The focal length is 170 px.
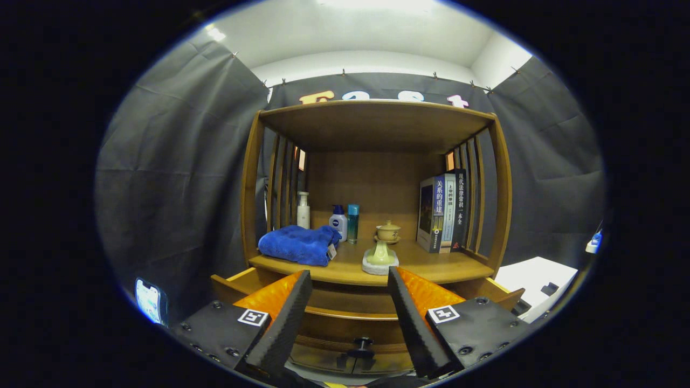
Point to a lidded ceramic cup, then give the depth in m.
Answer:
(388, 231), 0.460 m

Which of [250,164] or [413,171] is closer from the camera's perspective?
[250,164]

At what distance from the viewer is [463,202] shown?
0.356m

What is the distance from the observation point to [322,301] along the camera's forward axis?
290mm

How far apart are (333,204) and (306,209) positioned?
10.2 centimetres

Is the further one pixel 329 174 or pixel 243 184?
pixel 329 174

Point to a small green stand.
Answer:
[380,257]

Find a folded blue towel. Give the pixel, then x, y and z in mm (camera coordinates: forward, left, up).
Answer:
(298, 243), at (336, 105, -110)

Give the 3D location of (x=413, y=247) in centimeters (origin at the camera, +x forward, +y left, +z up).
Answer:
(43.2, -17.3, -15.7)

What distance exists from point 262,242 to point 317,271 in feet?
0.490

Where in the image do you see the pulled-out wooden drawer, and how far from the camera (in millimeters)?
[350,302], 292 millimeters

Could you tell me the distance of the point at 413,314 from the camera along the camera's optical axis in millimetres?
68

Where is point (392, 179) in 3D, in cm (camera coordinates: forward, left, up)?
(55.6, -13.8, 6.3)

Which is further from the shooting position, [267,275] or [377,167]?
[377,167]

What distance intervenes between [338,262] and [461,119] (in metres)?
0.439

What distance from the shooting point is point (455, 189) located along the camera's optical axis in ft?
1.192

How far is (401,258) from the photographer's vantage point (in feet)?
1.147

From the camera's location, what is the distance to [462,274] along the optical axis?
235 millimetres

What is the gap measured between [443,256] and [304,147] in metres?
0.533

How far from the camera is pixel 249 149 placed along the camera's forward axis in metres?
0.310

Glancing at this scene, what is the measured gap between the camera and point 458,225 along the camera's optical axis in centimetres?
35.7
